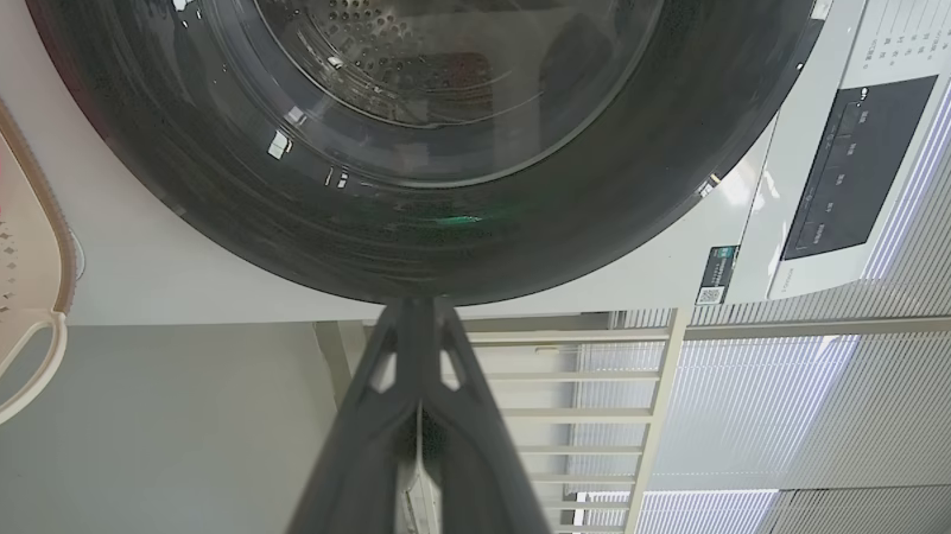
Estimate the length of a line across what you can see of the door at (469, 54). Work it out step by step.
Real size: about 45.8 cm
Endpoints: (50, 54), (794, 54)
Size in pixels = 794 - 50 = 744 px
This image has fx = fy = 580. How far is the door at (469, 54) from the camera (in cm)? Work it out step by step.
Distance = focal length * real size / size in pixels = 580 * 45.8 / 744 = 35.7 cm
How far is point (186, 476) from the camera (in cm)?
87.8
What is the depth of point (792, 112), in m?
0.39
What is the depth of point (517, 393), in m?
1.84
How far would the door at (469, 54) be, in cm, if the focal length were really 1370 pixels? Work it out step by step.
Distance = focal length * real size / size in pixels = 1370 * 45.8 / 744 = 84.3 cm
